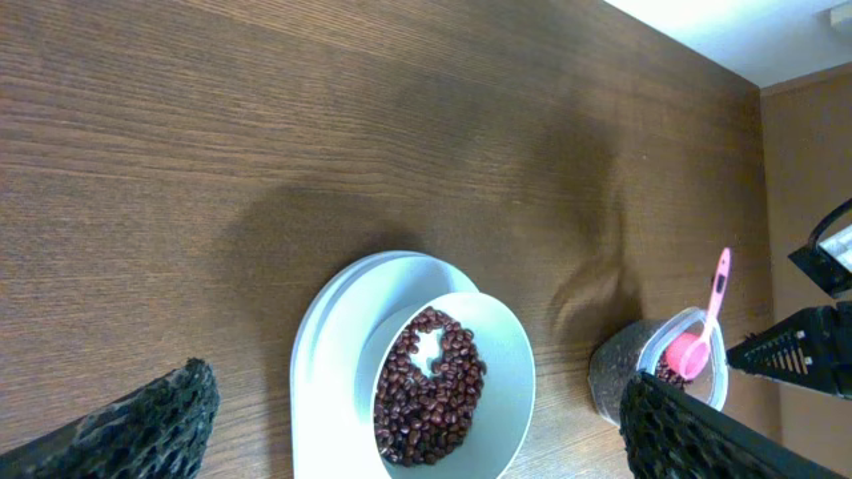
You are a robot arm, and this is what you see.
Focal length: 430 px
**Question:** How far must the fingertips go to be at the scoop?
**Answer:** 44.6 cm.

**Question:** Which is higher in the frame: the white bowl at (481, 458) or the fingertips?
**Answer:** The fingertips.

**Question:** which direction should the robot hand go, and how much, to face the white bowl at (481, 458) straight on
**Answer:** Right by 3.4 cm and down by 16.6 cm.

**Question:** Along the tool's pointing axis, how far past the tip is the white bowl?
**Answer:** 10.9 cm.

